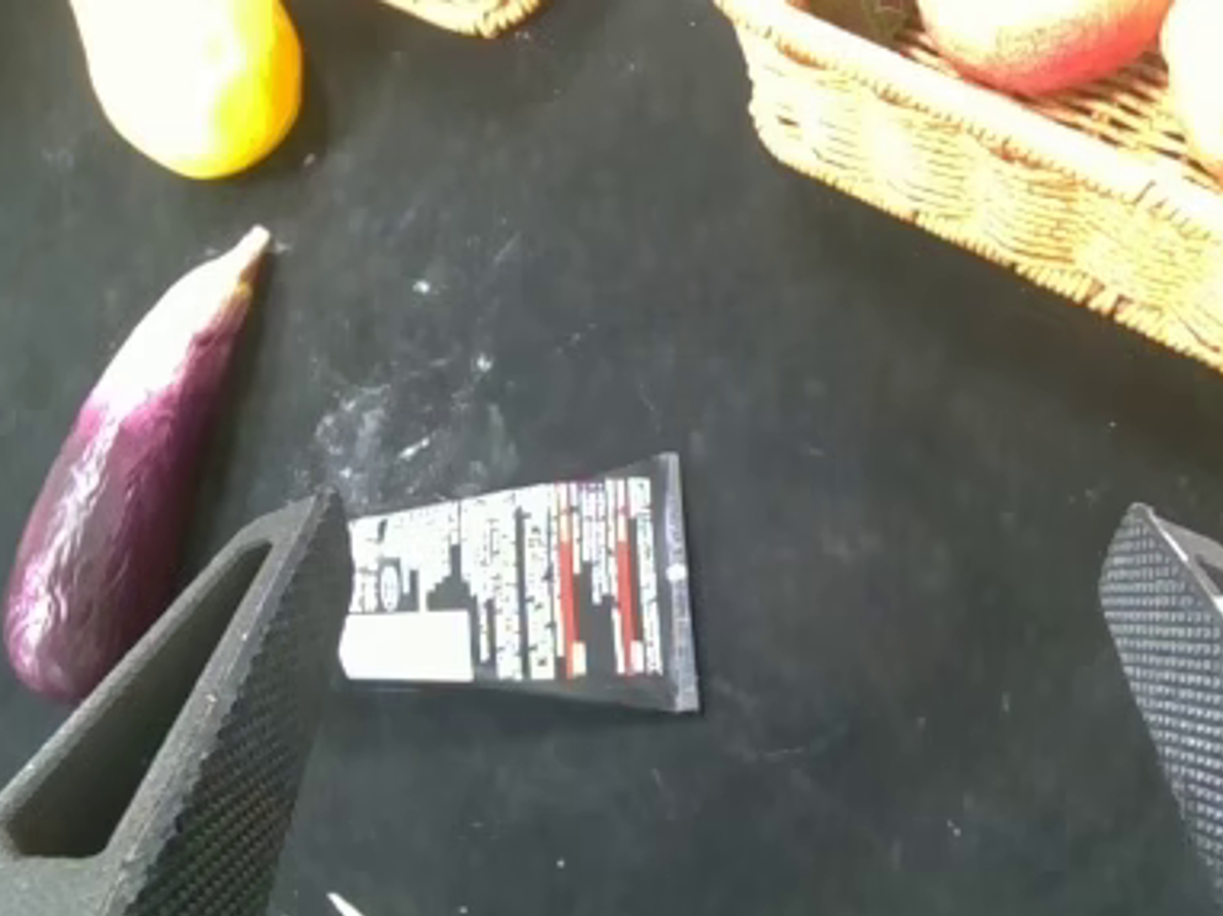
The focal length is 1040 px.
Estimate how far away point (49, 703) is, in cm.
36.8
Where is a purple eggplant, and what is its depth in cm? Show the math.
Pixel: (97, 555)
Edge pixels: (61, 700), (171, 289)
Span in the image = √((171 − 61)² + (700 − 289)²) = 425 px
Actual span ≈ 14.4 cm
Distance from the camera = focal length × actual span ÷ span in the image = 1040 × 14.4 ÷ 425 = 35.2 cm
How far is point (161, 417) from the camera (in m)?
0.342
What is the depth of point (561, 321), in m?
0.335
